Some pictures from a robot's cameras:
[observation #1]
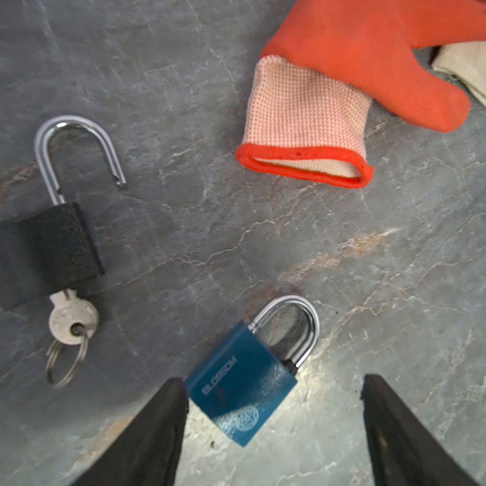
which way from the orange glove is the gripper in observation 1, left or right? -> left
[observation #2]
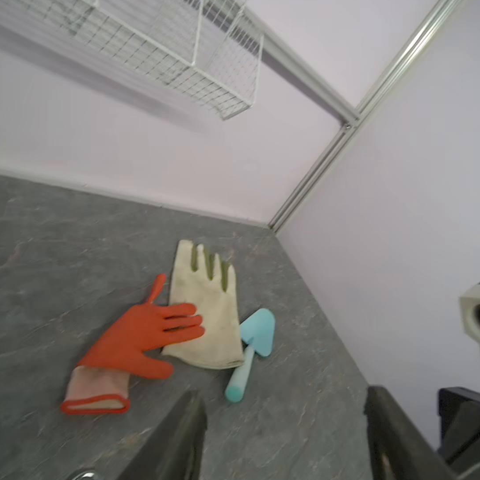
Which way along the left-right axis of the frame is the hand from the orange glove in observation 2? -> right
